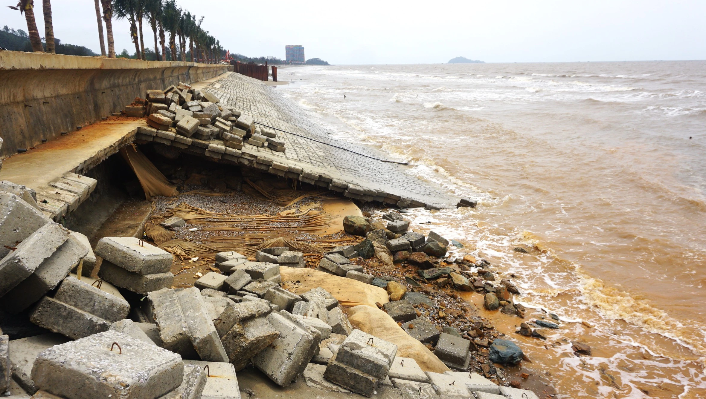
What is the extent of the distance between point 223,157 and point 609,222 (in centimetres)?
946

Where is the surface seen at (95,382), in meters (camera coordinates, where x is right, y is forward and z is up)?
(-1.14, 1.88, -0.81)

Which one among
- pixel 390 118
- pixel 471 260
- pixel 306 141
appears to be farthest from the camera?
pixel 390 118

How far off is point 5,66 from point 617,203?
45.1ft

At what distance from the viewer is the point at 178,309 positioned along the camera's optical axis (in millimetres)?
3262

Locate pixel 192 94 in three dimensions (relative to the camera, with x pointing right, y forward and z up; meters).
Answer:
(-4.32, 11.46, 2.83)

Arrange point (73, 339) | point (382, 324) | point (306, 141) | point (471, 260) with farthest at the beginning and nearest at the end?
point (306, 141), point (471, 260), point (382, 324), point (73, 339)

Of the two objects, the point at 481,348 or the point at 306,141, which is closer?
the point at 481,348

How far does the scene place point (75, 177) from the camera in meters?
5.62

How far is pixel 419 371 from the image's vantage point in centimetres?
402

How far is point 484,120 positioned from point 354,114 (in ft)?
28.0

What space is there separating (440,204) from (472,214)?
2.97ft

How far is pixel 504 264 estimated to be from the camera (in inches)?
336

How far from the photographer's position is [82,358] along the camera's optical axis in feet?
6.49

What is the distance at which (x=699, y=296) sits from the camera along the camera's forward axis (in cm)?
757

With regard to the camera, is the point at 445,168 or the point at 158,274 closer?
the point at 158,274

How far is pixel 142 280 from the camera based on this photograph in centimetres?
384

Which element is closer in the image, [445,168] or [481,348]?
[481,348]

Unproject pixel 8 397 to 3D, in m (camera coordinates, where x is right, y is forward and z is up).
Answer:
(-1.76, 2.16, -1.01)

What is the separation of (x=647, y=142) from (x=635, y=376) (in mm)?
18049

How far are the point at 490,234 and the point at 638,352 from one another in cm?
416

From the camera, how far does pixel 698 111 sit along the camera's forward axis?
87.7ft

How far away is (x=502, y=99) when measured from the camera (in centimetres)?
3969
